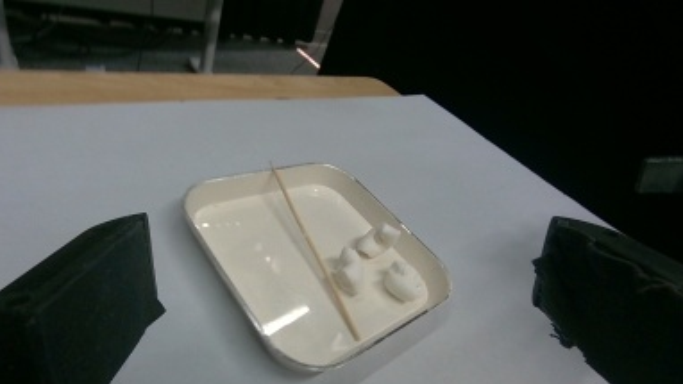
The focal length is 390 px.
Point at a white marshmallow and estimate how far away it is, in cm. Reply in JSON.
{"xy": [403, 281], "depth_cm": 25.8}
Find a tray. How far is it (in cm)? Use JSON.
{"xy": [240, 218], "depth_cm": 27.4}
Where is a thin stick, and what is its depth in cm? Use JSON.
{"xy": [306, 236], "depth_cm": 27.7}
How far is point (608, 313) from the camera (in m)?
0.07
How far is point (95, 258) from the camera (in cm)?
6.4
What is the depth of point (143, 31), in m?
1.90
